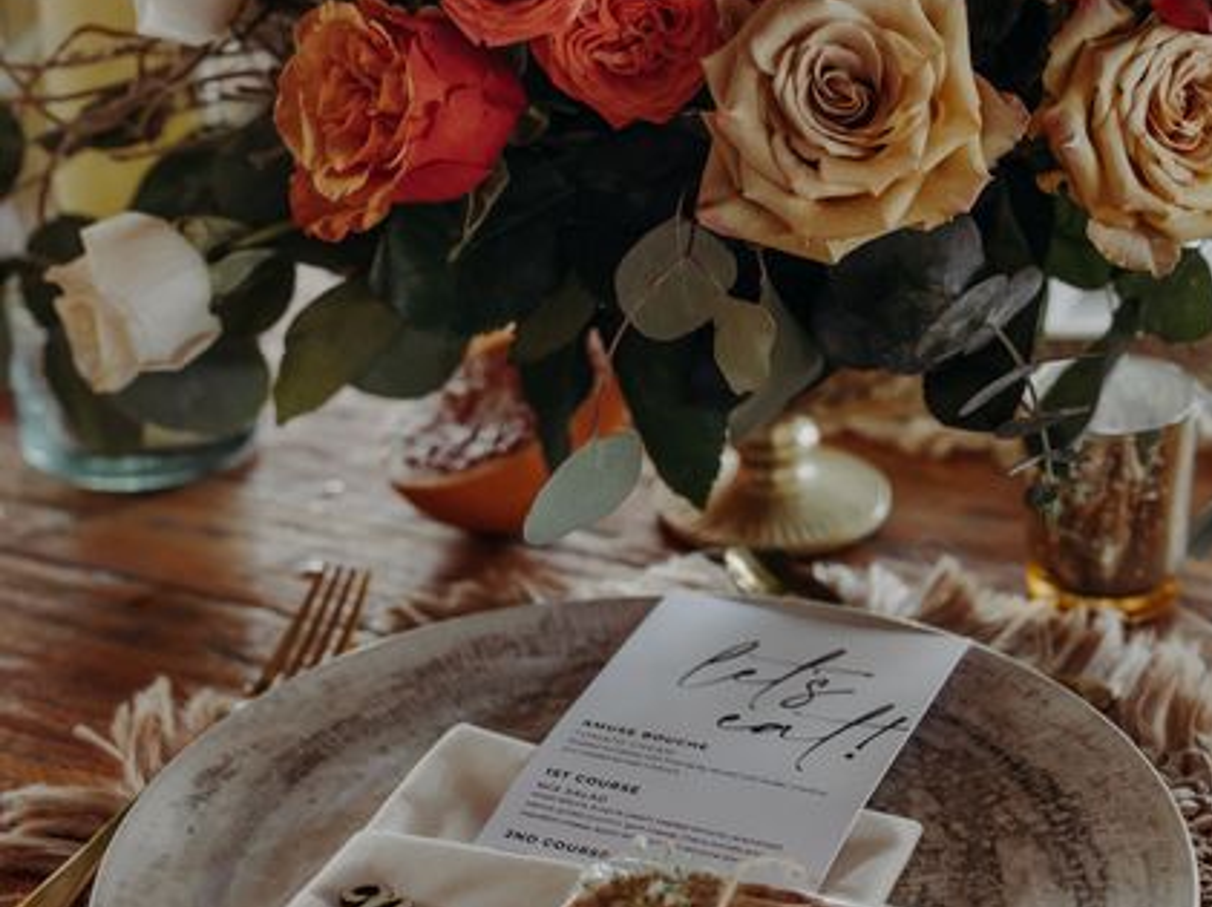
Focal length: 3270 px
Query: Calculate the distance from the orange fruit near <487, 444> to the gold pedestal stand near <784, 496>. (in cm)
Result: 11.7 cm
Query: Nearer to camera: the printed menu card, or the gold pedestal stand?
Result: the printed menu card
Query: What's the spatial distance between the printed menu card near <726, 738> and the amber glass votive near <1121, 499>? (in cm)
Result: 22.1 cm
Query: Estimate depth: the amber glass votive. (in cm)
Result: 117.7 cm
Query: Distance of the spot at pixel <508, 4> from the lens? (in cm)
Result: 100.3 cm
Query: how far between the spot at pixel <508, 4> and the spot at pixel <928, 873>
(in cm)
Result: 29.4 cm
